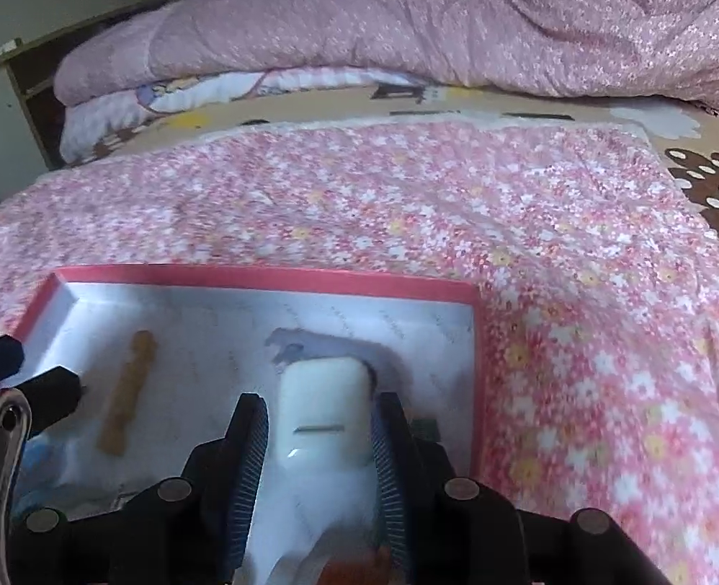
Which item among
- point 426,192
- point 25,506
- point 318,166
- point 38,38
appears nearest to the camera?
point 25,506

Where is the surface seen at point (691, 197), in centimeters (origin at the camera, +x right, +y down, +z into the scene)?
(32.6, -9.1, 33.6)

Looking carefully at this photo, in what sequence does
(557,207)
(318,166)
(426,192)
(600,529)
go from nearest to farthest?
1. (600,529)
2. (557,207)
3. (426,192)
4. (318,166)

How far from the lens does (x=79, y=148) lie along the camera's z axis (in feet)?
2.45

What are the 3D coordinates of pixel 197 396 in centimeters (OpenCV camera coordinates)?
(-8.6, 5.5, 22.0)

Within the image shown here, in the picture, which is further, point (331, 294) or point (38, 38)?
point (38, 38)

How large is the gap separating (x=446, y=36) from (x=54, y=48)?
4.392ft

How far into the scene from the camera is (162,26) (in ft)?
2.10

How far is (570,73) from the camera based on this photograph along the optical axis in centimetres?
47.9

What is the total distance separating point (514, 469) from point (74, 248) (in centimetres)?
40.2

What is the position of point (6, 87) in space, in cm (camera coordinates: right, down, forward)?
(-108.3, -64.9, 94.2)

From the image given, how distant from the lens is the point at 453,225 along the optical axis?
0.928ft

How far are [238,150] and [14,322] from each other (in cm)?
28.6

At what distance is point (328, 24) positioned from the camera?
57.7 centimetres

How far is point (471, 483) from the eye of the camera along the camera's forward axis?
0.08 meters

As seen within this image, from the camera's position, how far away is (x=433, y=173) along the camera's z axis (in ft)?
1.26

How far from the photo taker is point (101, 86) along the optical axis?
67.9cm

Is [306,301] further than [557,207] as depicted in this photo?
No

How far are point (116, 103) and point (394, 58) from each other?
524mm

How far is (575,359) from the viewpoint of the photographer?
0.626 ft

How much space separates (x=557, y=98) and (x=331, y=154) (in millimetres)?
361

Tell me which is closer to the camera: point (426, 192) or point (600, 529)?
point (600, 529)

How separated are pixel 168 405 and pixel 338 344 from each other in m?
0.10
